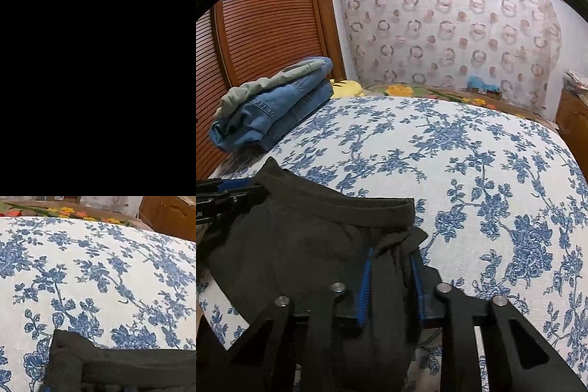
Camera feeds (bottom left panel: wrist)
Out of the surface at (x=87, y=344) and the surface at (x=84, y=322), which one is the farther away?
The surface at (x=84, y=322)
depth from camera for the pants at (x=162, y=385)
13.9 centimetres
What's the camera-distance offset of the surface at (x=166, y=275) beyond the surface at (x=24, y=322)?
13.3 centimetres
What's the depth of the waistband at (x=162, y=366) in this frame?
14.5 centimetres
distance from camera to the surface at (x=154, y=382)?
13.7 centimetres
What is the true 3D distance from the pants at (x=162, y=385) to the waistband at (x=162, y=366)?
1.4 centimetres
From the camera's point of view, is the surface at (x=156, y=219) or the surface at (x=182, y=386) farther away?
The surface at (x=156, y=219)
